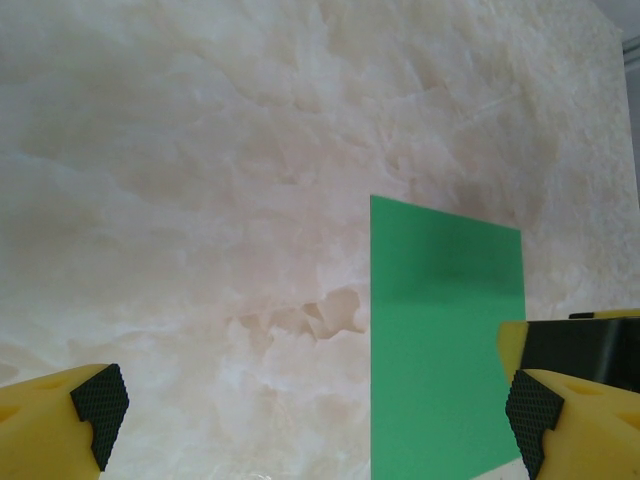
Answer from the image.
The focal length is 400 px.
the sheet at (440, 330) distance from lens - 273 mm
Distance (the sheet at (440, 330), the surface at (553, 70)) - 361 mm
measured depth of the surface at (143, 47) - 173 mm
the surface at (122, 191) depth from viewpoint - 162 mm
